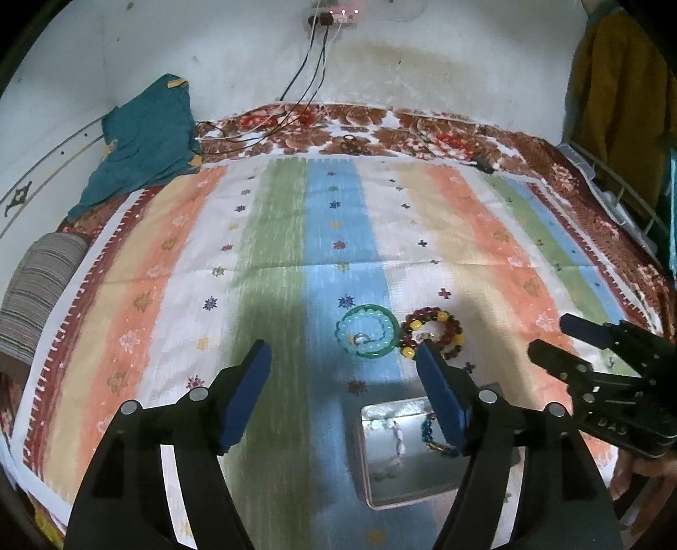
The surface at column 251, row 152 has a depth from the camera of 0.663 m.
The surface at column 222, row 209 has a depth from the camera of 0.475 m.
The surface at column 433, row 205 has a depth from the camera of 0.518 m.
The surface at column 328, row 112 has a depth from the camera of 0.794 m.
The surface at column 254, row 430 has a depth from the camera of 0.223 m.
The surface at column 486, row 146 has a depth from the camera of 0.756 m.
